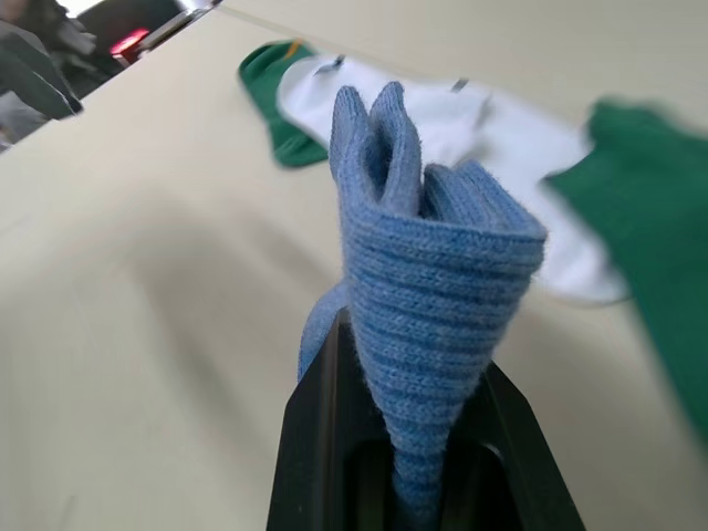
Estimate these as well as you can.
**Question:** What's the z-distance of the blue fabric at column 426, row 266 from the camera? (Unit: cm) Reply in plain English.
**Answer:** Measured from the camera, the blue fabric at column 426, row 266 is 5 cm away.

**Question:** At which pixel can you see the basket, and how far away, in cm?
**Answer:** The camera can't see the basket from here.

